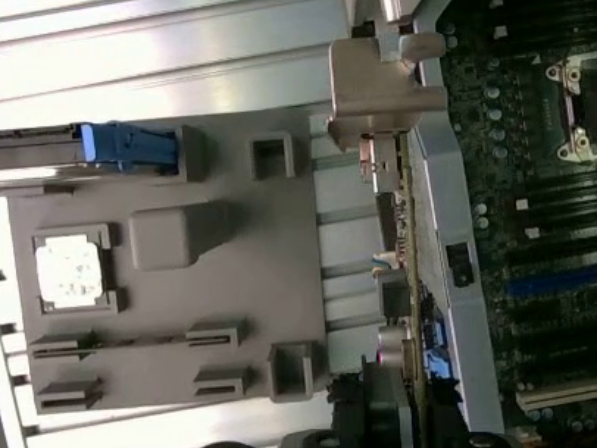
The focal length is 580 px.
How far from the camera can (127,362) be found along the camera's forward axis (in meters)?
0.436

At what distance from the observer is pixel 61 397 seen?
1.372ft

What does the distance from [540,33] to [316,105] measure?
16.2 cm

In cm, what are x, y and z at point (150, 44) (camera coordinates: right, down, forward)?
(-10.4, -12.7, 42.4)

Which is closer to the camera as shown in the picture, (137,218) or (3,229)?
(137,218)

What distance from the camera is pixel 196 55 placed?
421 millimetres

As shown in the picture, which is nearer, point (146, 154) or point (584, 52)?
point (146, 154)

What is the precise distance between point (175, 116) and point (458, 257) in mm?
253

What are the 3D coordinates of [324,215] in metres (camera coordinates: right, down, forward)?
(0.019, -0.006, 0.424)

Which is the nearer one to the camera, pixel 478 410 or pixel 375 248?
pixel 478 410

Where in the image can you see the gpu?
(409, 251)

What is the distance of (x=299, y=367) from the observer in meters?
0.409

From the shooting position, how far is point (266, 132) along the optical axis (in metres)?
0.377

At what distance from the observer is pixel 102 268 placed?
1.378 feet

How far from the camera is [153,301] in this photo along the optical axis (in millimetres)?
432

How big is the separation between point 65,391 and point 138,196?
0.145 m

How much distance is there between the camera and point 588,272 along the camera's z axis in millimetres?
389
